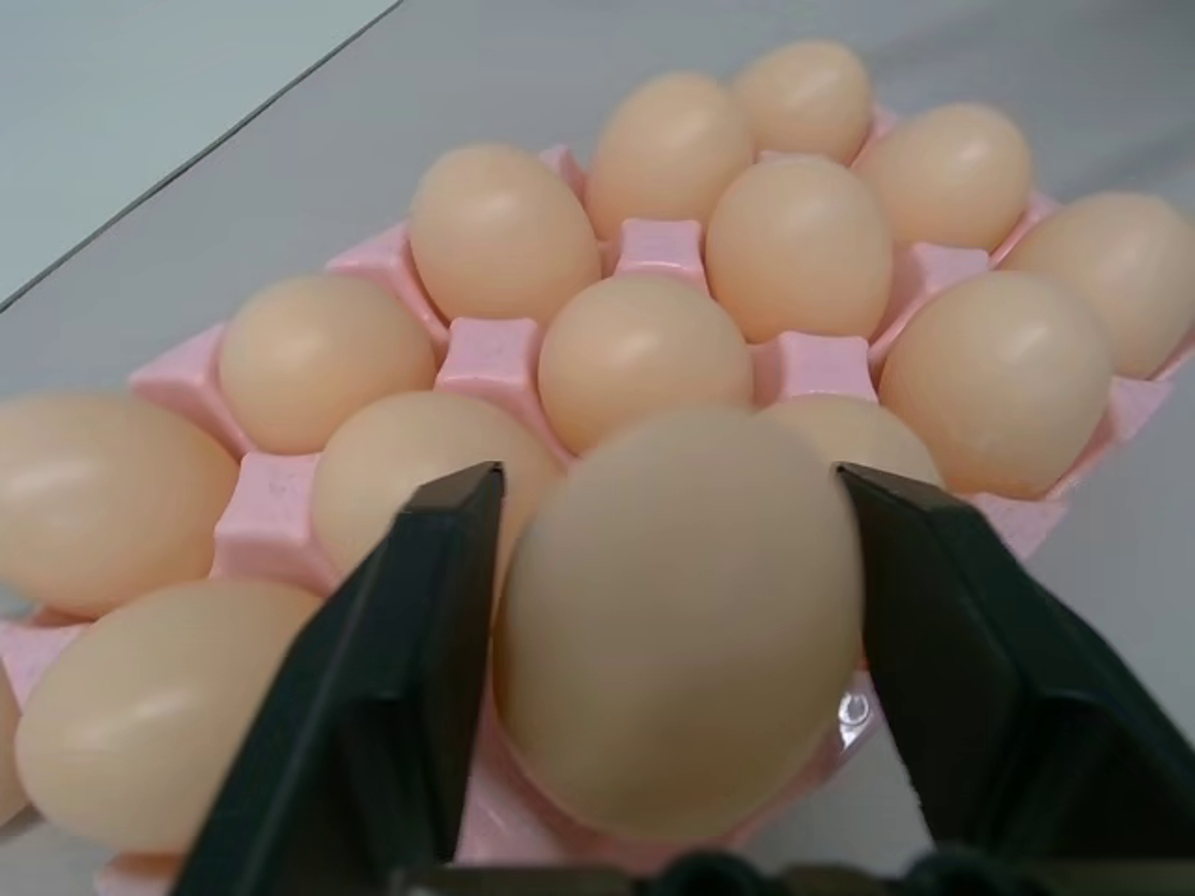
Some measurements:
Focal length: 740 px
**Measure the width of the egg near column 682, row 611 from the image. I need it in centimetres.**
4.2

